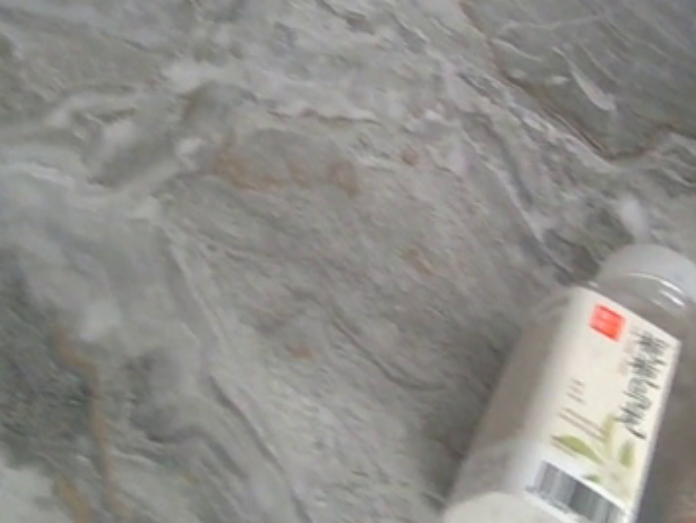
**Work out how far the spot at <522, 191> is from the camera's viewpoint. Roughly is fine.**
33 centimetres

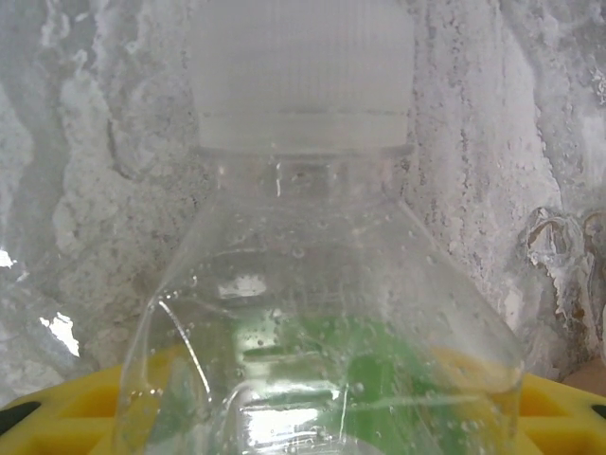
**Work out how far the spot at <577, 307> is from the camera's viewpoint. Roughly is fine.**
15 centimetres

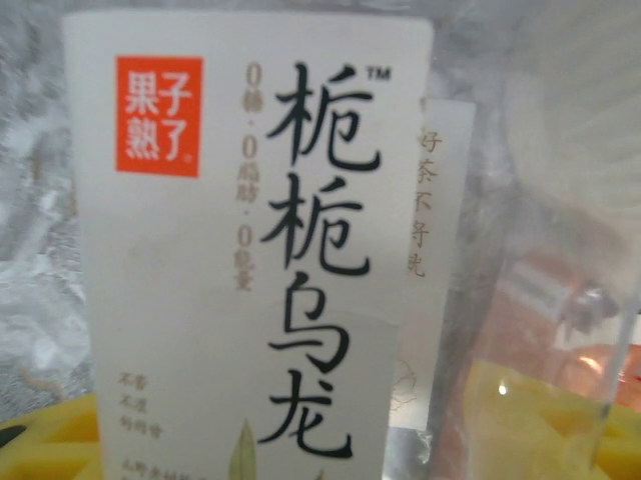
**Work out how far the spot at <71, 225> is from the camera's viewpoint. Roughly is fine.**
19 centimetres

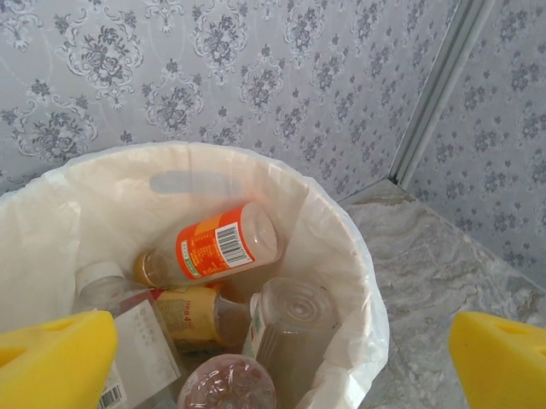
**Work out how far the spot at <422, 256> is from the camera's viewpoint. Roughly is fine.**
63 centimetres

